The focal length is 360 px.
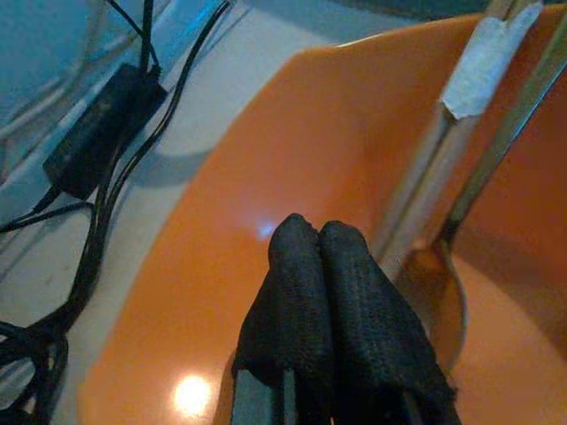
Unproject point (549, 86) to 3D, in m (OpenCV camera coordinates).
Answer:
(0.068, -0.034, 0.093)

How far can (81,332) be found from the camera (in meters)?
0.25

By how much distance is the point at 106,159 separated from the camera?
0.32 meters

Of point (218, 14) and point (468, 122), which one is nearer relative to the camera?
point (468, 122)

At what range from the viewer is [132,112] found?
0.32m

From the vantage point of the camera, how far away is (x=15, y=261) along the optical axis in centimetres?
34.5

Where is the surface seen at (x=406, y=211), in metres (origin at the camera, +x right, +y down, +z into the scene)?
(0.035, -0.001, 0.105)

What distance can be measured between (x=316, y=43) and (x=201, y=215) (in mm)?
179

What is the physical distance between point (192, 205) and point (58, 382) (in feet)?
0.62

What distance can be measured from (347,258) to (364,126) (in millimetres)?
80

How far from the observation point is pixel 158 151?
305 mm

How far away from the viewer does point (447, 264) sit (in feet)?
0.41

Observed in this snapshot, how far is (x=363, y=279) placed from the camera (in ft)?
0.23

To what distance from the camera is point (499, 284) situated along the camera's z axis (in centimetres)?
12.2

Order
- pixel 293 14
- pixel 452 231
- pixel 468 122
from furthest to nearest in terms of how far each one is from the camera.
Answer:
pixel 293 14, pixel 452 231, pixel 468 122

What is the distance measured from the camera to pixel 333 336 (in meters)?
0.06

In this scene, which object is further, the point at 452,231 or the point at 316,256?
the point at 452,231

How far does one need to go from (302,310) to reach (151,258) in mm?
96

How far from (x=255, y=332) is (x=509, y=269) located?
98 mm

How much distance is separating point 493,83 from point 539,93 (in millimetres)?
11

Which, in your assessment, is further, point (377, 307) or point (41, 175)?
point (41, 175)

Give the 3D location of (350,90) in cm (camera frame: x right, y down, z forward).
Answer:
(2.4, -4.7, 13.5)

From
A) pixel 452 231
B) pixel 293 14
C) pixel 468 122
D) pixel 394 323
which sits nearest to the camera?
pixel 394 323
